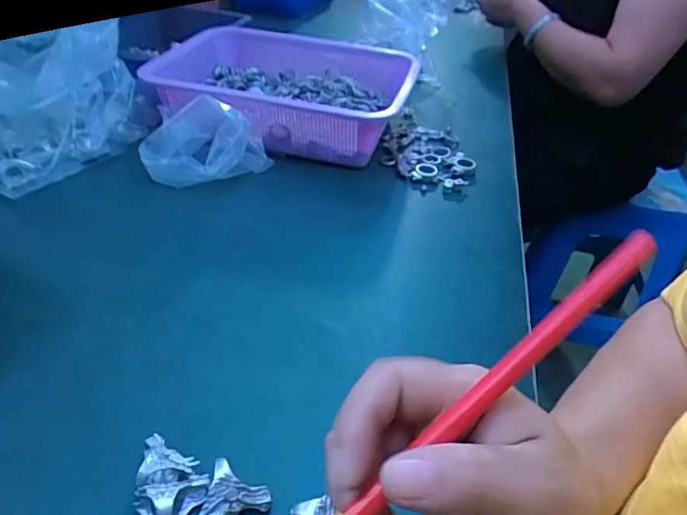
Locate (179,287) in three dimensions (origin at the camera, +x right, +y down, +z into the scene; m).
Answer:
(-0.141, 0.026, 0.454)

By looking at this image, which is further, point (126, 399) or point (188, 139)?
point (188, 139)

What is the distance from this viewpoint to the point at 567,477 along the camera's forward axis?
7.06 inches

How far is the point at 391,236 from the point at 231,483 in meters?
0.282

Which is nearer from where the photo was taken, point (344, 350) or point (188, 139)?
point (344, 350)

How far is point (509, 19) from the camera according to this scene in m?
0.753

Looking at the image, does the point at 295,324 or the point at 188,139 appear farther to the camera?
the point at 188,139

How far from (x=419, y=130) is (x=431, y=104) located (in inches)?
3.10

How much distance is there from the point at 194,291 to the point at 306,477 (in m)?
0.199

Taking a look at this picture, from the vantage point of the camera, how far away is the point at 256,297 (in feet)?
1.435

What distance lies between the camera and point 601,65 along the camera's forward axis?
0.703 m

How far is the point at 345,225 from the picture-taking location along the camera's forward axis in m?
0.520

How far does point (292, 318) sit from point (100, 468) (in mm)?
169

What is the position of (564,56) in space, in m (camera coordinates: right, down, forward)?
(0.303, -0.275, 0.720)

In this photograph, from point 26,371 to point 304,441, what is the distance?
0.211 metres

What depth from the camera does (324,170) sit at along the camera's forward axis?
607mm

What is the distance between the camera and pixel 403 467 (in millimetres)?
165

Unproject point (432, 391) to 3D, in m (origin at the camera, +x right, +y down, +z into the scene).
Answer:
(0.031, 0.047, 0.185)

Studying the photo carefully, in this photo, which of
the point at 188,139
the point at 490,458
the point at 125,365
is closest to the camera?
the point at 490,458

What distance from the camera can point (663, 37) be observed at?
67.3 cm

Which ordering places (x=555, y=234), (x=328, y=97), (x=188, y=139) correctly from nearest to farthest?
(x=188, y=139)
(x=328, y=97)
(x=555, y=234)

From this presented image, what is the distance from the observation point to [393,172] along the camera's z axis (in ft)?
1.926

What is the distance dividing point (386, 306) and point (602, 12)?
21.02 inches
